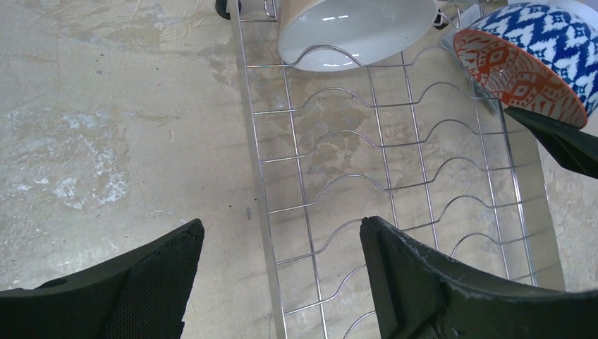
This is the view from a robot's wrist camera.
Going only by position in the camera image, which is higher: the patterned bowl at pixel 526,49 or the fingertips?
In the camera image, the patterned bowl at pixel 526,49 appears higher than the fingertips.
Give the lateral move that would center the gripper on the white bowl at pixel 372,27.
About 6.9 centimetres to the right.
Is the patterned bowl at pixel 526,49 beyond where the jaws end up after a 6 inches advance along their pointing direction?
no
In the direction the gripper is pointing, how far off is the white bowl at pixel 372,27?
Roughly 19.2 centimetres.
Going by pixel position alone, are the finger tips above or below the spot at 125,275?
In the image, the finger tips are above the spot at 125,275.
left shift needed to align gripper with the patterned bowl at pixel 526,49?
no
